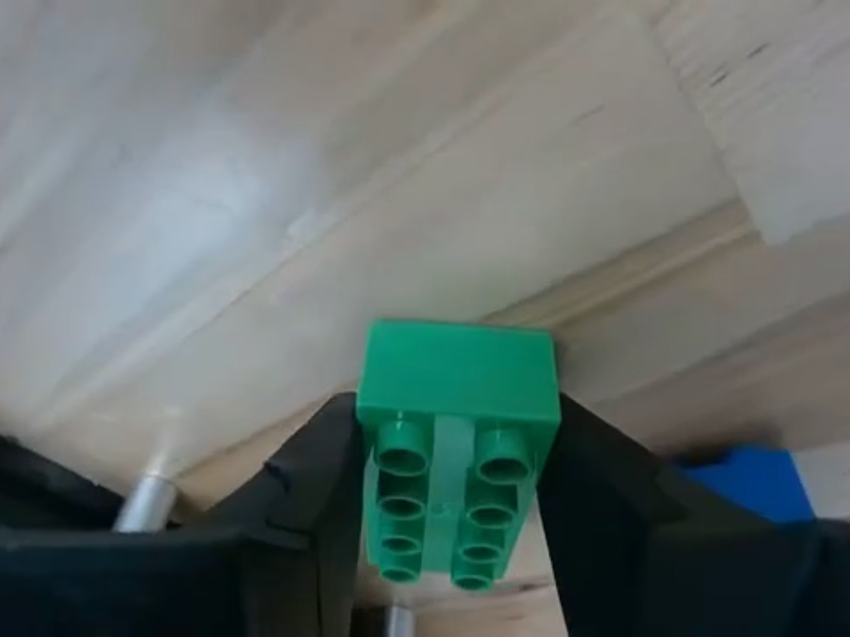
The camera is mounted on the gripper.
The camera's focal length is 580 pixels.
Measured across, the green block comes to 2.8 cm.
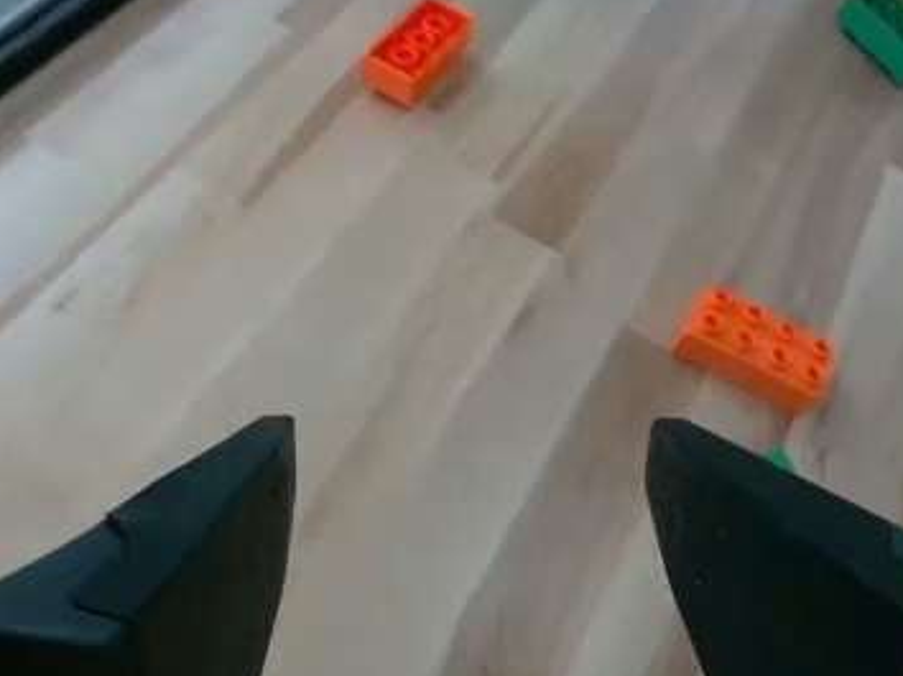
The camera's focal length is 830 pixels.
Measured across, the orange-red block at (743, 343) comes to 3.4 cm.
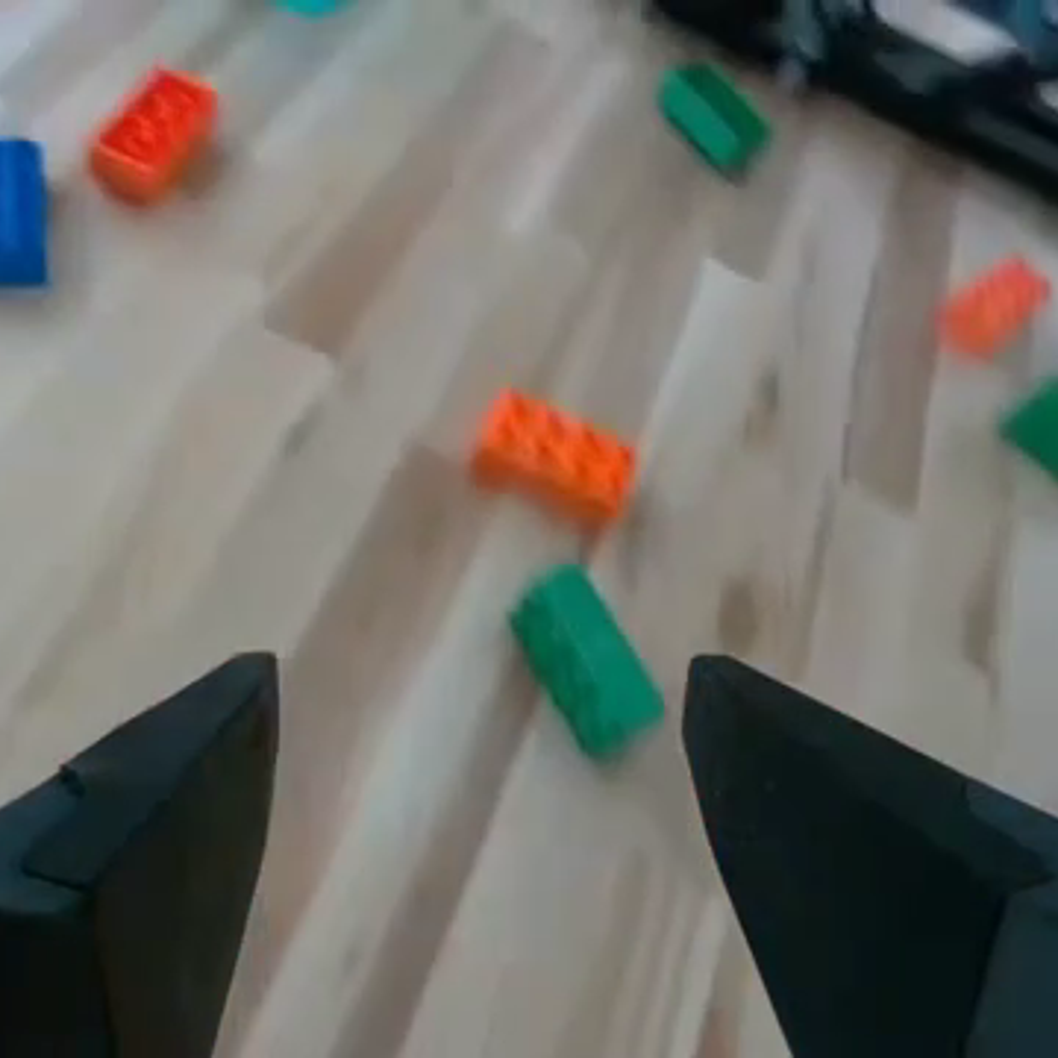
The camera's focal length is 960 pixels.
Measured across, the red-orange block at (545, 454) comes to 3.5 cm.
